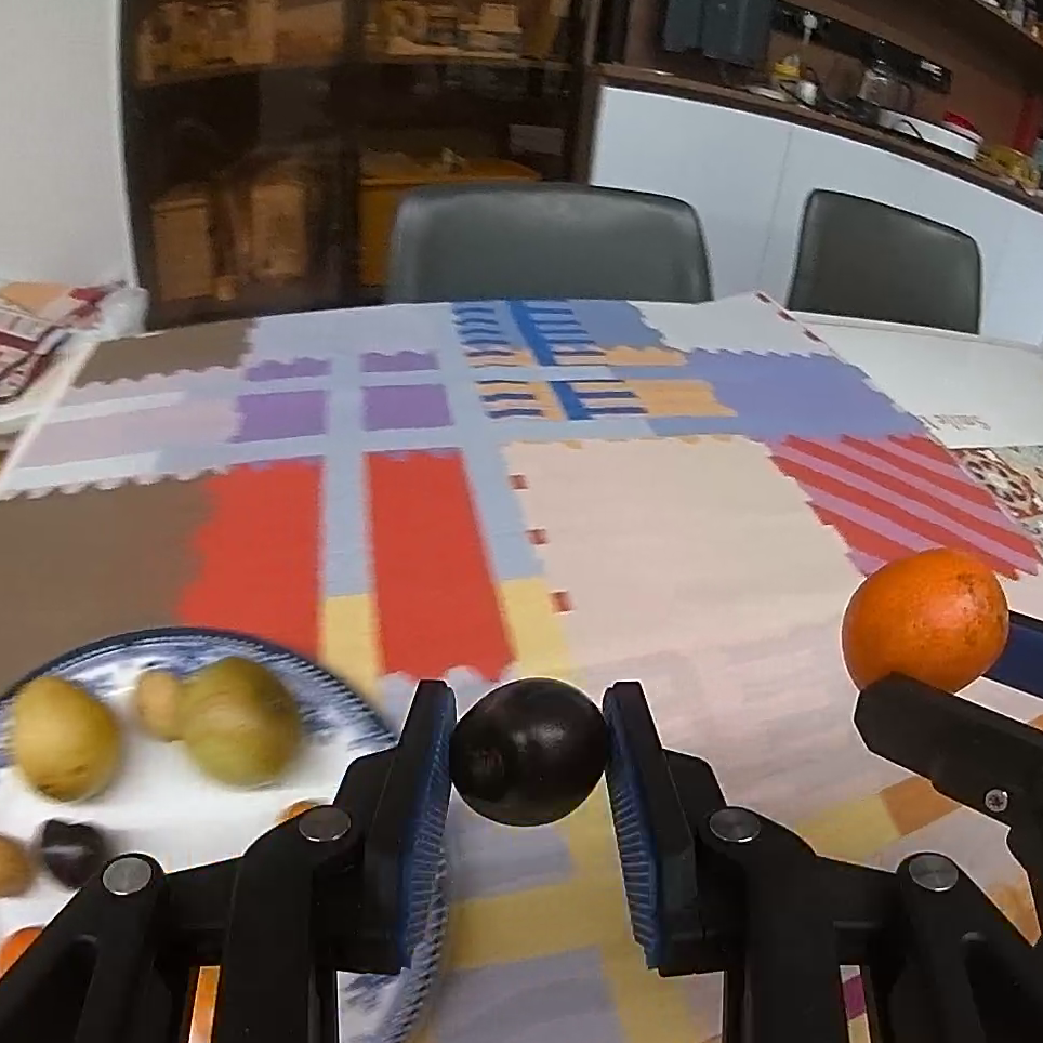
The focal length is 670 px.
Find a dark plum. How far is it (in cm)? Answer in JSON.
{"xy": [531, 752], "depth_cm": 10.4}
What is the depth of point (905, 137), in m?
1.097
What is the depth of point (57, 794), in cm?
18.5
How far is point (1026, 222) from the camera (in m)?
1.243
